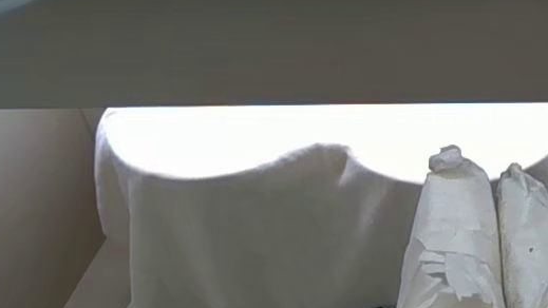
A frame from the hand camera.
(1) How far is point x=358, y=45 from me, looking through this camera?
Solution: 17.9 inches
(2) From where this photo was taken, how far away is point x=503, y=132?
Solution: 25.9 inches
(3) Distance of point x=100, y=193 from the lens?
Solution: 33.2 inches
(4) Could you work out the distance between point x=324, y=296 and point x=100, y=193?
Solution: 11.3 inches
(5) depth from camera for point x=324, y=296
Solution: 29.1 inches
